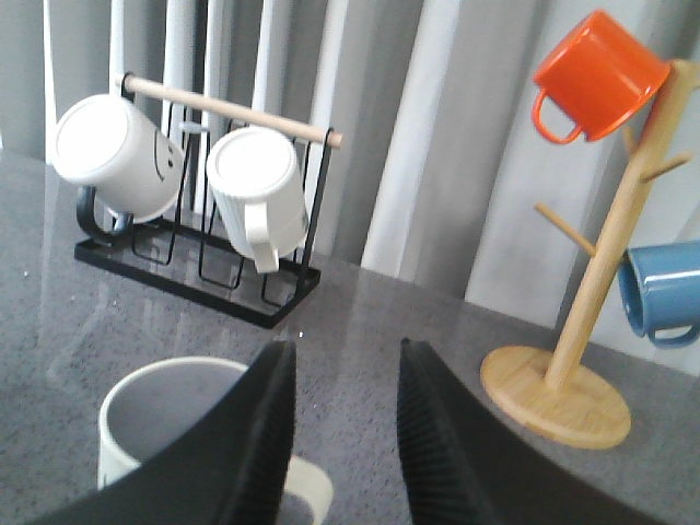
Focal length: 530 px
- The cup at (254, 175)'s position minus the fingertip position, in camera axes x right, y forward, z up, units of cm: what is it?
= (-8.7, 34.8, 9.7)
